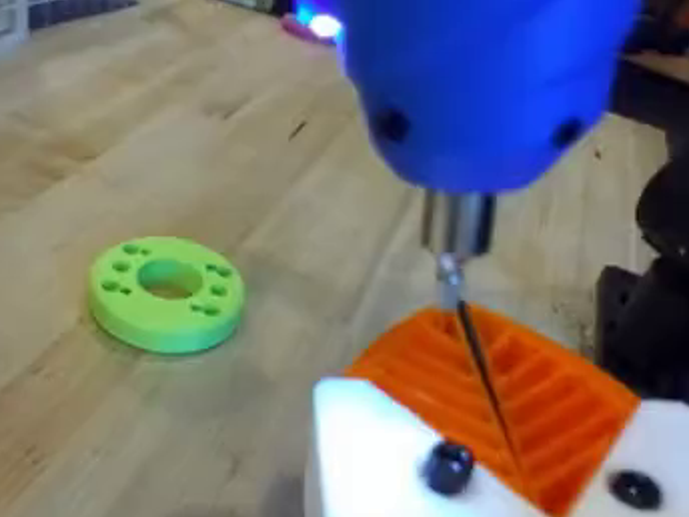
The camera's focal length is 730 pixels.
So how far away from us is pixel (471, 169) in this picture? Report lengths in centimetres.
11.1 cm

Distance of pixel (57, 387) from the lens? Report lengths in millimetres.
351 mm

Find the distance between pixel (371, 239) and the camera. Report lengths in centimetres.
54.3 cm

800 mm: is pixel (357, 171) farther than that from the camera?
No

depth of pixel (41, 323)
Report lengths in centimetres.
38.3 cm

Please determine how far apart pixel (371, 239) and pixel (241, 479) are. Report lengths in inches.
9.8 in

